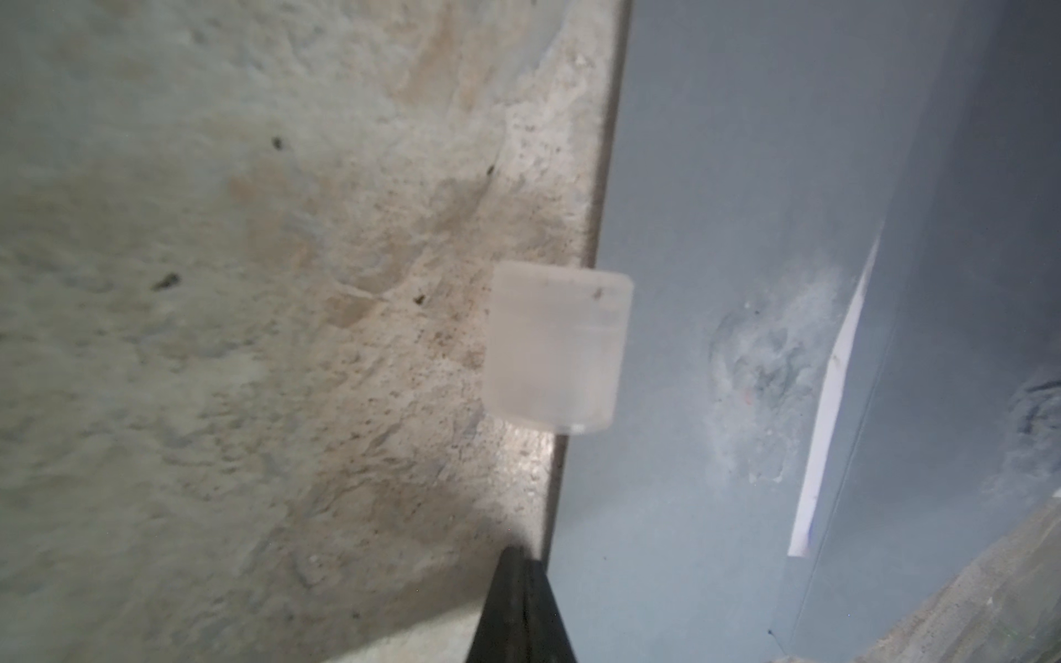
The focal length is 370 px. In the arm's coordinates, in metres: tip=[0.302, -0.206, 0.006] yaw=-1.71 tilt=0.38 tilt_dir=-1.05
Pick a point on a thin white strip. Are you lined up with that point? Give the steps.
Thin white strip: pixel (845, 339)
Going straight down, the gripper lands at: (508, 565)
Offset right in the picture: about 0.098 m
Offset up in the picture: about 0.050 m
Picture right, in the arm's axes = (cos(yaw), sin(yaw)) = (cos(-1.71), sin(-1.71)) = (-0.139, -0.990)
Picture up, in the arm's axes = (-sin(yaw), cos(yaw)) = (0.990, -0.139)
Move = offset right * picture right + offset up * picture up = 0.098 * (-0.139, -0.990) + 0.050 * (0.990, -0.139) = (0.036, -0.104) m
Goal = tip + move = (0.302, -0.206) + (0.036, -0.104) = (0.338, -0.310) m
Length of the move = sqrt(0.036^2 + (-0.104)^2) = 0.110 m
Lined up (within 0.02 m)? 0.110 >= 0.02, so no
